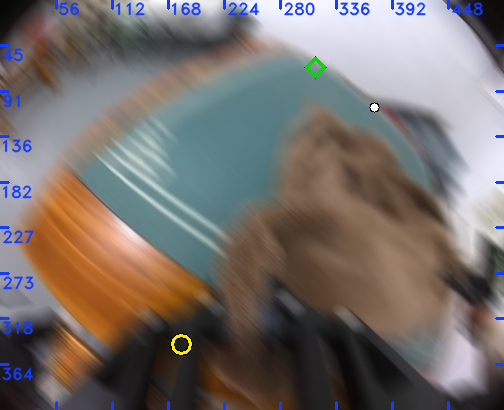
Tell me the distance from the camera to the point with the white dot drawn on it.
Roughly 54.1 cm.
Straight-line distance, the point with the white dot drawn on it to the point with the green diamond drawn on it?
Roughly 27.1 cm.
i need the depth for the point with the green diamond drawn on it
Roughly 50.7 cm.
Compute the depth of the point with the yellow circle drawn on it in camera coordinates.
Roughly 5.2 cm.
